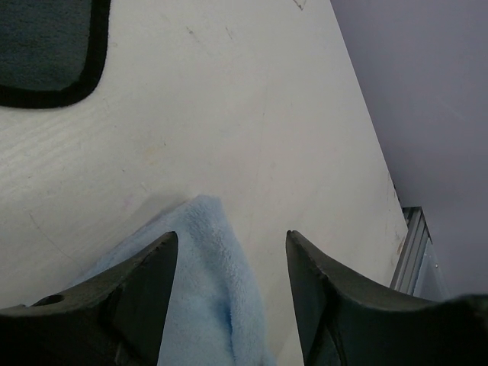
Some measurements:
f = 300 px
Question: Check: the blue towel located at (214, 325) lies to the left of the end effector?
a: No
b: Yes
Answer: b

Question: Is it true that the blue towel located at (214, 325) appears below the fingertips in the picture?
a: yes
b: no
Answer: a

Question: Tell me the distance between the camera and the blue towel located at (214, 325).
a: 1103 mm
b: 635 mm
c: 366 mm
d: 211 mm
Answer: d

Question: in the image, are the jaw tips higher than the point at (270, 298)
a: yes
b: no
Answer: a

